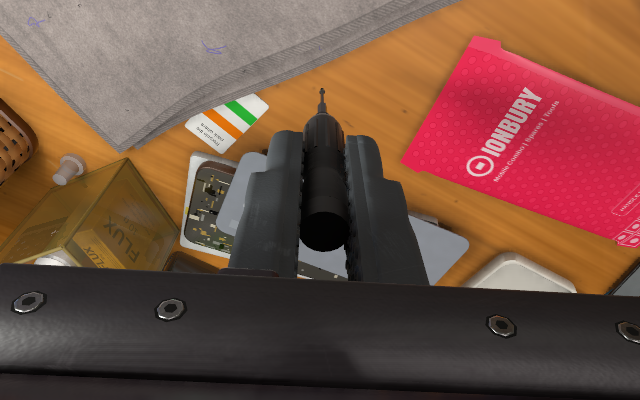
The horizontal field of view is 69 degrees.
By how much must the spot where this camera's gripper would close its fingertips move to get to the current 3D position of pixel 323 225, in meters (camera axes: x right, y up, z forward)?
(0.000, -0.021, -0.038)

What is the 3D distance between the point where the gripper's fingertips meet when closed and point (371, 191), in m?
0.041

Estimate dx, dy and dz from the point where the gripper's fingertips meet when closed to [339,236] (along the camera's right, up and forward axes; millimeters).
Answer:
(4, -24, -36)

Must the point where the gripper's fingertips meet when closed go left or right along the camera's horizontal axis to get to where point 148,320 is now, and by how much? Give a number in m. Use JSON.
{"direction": "left", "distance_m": 0.026}

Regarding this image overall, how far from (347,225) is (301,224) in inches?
0.48

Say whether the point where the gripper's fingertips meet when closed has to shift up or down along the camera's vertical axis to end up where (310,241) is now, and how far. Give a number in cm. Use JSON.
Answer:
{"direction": "down", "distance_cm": 2.6}

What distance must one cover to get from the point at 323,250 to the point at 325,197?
0.015 meters

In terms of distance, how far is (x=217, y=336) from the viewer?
0.067m

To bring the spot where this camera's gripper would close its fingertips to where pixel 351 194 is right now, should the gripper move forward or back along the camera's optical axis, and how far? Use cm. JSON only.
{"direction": "back", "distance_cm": 3.4}

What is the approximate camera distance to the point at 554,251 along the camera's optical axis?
33.4 cm

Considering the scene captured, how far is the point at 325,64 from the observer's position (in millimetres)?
262

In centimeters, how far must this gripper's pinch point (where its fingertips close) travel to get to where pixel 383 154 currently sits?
13.9

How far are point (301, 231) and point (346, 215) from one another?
1.3cm

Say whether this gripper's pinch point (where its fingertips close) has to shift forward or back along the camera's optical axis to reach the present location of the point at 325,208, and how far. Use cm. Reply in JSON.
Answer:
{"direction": "back", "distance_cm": 4.0}

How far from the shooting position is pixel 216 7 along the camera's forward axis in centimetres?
24.4

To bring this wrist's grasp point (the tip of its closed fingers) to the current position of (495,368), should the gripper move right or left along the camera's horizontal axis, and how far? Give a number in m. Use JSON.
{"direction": "right", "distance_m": 0.024}

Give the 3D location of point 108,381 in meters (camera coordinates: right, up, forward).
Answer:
(-0.027, -0.023, 0.060)

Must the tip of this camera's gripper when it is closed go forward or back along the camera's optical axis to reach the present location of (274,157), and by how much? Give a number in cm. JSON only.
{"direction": "back", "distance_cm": 2.3}

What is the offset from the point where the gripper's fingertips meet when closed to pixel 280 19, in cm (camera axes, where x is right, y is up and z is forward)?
(-2.1, 7.9, 8.1)

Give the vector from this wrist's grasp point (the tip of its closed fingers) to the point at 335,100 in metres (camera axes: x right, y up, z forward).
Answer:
(0.008, 0.044, 0.113)
